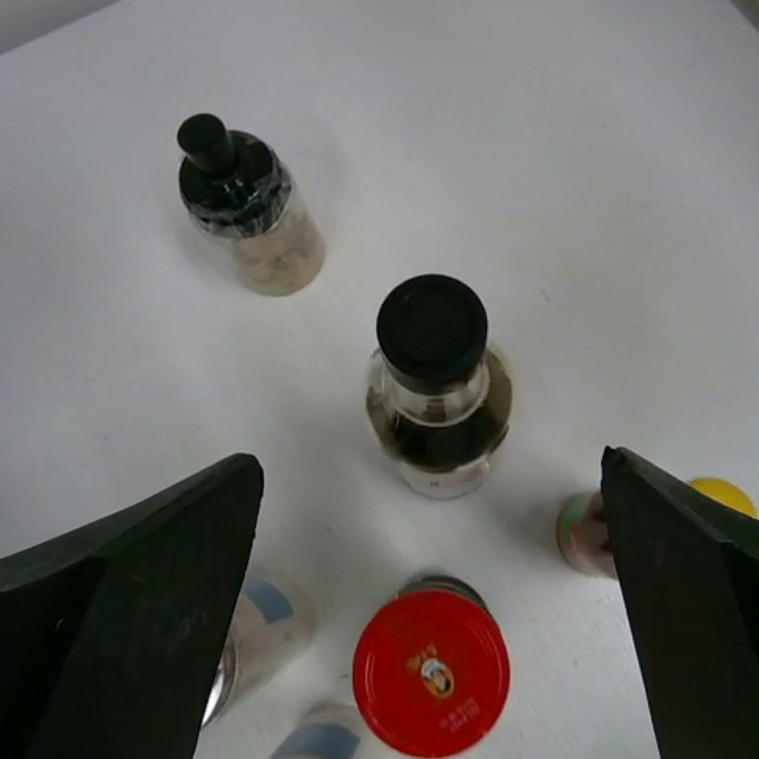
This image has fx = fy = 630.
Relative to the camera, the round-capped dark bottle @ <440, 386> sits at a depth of 17.6 centimetres.
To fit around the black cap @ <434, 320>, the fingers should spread 3.0 centimetres.
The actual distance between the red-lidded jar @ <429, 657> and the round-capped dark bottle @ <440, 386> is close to 13.7 centimetres.
